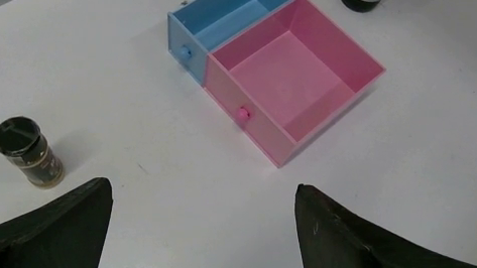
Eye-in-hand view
would the dark-lidded spice jar be more than 2.5 cm across
(Y/N)
Answer: Y
Between the pink tray and the dark-lidded spice jar, which is further from where the shot was taken? Reply in plain English.
Answer: The pink tray is deeper.
